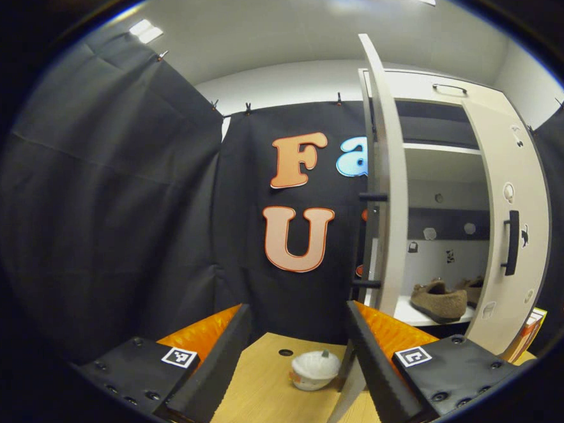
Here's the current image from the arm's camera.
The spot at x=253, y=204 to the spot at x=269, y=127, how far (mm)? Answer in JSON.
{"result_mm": 499}
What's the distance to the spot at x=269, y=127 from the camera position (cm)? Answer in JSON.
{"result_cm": 105.3}
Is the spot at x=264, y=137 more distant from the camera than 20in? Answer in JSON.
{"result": true}
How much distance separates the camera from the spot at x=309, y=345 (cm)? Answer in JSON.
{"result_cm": 75.8}
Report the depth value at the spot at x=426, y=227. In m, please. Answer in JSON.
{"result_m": 0.558}
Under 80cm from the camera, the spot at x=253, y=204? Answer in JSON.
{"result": false}
